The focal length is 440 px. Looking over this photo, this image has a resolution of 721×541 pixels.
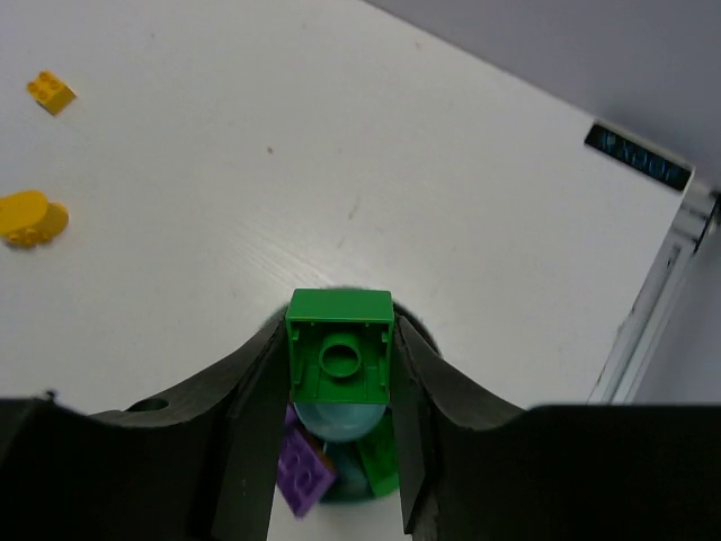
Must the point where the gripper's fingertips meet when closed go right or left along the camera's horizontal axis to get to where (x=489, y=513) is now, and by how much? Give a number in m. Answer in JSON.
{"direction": "right", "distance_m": 0.021}

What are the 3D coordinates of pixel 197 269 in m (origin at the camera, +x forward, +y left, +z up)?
(0.430, 0.160, 0.007)

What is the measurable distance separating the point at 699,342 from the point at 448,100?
1.096 feet

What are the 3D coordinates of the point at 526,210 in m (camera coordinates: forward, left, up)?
(0.442, -0.167, 0.067)

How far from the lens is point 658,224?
437mm

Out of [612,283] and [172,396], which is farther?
[612,283]

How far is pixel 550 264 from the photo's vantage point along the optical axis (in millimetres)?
427

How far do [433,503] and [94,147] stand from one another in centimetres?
52.9

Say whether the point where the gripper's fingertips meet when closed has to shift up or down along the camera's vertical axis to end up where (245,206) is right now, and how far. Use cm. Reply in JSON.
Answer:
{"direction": "up", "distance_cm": 8.8}

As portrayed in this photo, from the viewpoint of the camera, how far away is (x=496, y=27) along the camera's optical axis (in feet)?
1.46

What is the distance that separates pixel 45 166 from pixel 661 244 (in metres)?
0.64

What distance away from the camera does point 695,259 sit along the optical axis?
1.454 ft

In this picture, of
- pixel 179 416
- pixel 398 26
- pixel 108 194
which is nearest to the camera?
pixel 179 416

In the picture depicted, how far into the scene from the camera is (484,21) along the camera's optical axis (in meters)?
0.45

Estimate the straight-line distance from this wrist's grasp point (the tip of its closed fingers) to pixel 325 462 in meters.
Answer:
0.16

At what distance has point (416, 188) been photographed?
0.45 meters

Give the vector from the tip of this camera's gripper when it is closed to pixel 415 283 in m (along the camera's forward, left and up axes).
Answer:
(0.275, -0.058, 0.011)

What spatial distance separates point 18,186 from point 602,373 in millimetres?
611

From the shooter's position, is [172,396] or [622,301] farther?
[622,301]

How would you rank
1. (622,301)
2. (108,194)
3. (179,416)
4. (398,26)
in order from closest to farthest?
(179,416)
(622,301)
(108,194)
(398,26)

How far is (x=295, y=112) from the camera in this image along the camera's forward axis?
0.47 metres

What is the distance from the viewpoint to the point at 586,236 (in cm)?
43.4

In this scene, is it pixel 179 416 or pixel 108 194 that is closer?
pixel 179 416

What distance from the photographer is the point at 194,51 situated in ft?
1.63

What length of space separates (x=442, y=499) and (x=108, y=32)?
624mm

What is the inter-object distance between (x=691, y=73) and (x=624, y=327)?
22.9cm

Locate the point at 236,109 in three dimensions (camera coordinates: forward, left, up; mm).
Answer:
(477, 136, 181)
